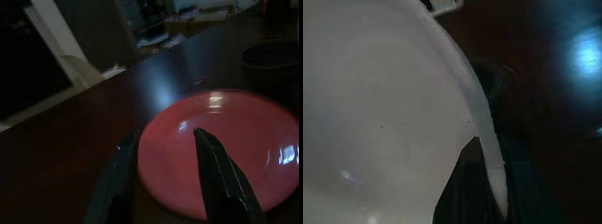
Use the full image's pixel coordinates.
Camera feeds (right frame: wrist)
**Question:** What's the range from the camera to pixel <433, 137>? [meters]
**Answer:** 0.119m

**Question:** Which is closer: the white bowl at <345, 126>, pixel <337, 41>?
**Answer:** pixel <337, 41>

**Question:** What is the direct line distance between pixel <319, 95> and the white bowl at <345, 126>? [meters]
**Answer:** 0.019m

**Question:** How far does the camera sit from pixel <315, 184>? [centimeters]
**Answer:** 16.3cm

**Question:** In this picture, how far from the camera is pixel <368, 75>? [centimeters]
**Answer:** 12.2cm

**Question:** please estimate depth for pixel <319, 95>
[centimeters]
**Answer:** 13.9cm

